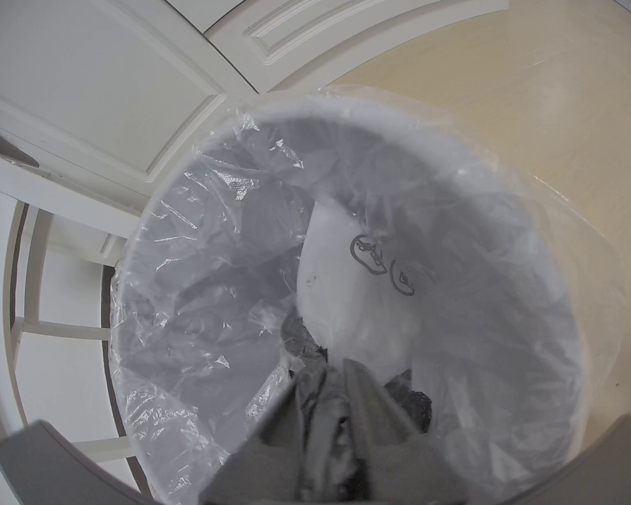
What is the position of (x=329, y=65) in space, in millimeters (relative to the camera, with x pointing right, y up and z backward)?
(26, 428, -391)

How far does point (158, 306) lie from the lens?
5.11 inches

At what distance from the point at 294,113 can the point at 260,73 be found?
17.18 inches

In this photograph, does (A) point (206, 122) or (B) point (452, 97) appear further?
(A) point (206, 122)

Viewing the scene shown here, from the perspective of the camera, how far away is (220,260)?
15.6 cm

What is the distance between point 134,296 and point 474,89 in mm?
545

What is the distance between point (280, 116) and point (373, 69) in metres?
0.49

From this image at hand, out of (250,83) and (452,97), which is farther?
(250,83)

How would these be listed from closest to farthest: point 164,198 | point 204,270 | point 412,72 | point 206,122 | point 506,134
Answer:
1. point 164,198
2. point 204,270
3. point 506,134
4. point 412,72
5. point 206,122

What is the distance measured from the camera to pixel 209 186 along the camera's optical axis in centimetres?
11.8

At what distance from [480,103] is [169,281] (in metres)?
0.49

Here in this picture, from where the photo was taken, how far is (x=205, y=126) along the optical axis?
42.0 cm

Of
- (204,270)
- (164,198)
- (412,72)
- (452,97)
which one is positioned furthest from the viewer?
(412,72)

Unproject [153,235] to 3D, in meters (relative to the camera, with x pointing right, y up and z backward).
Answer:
(-0.112, 0.011, -0.126)

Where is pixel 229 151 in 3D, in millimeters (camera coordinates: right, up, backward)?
(-45, 52, -101)

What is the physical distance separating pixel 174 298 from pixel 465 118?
44.6cm

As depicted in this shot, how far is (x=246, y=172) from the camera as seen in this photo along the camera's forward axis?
0.11m

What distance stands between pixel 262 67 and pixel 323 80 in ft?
0.50

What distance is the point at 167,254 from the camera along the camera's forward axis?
5.05 inches

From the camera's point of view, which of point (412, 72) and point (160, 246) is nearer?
point (160, 246)

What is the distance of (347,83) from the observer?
0.41 m

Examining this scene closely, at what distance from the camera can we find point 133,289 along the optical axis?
0.13 m

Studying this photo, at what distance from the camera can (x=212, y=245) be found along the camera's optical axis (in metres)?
0.14
